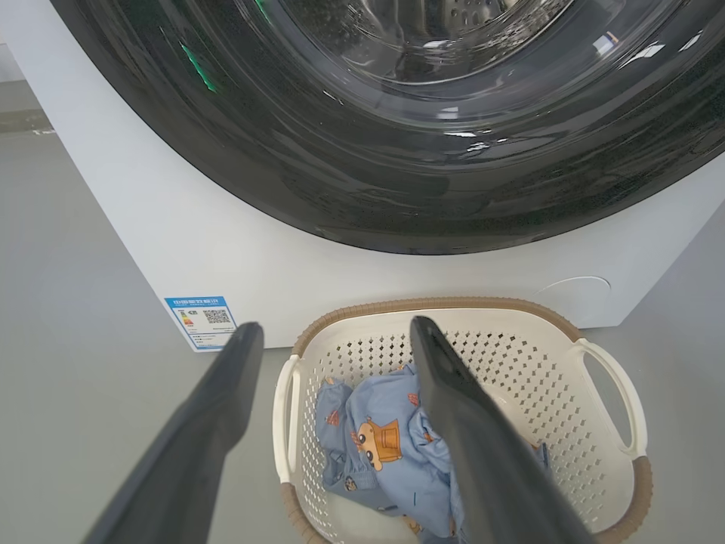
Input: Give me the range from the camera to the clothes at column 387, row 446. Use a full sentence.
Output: The clothes at column 387, row 446 lies at roughly 34.5 cm from the camera.
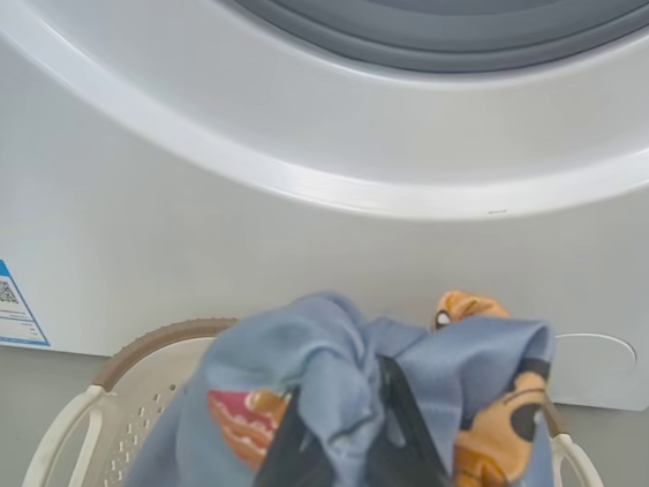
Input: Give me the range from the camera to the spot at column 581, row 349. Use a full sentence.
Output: The spot at column 581, row 349 lies at roughly 41.3 cm from the camera.
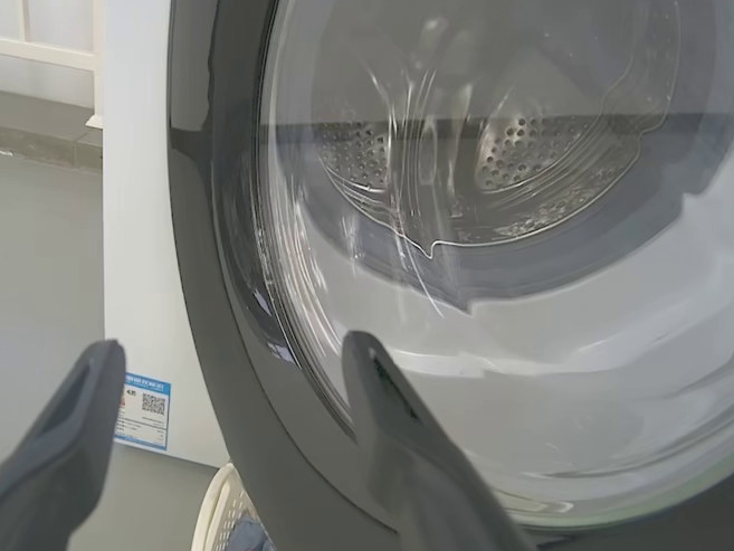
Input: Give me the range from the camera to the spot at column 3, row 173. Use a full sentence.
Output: The spot at column 3, row 173 lies at roughly 97.3 cm from the camera.
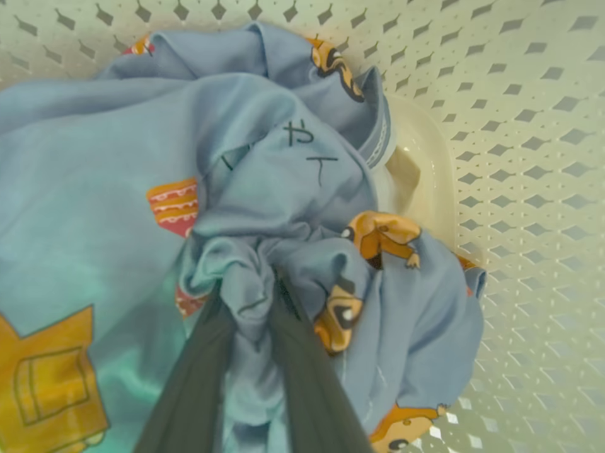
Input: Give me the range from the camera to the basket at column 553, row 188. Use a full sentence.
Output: The basket at column 553, row 188 lies at roughly 11.8 cm from the camera.
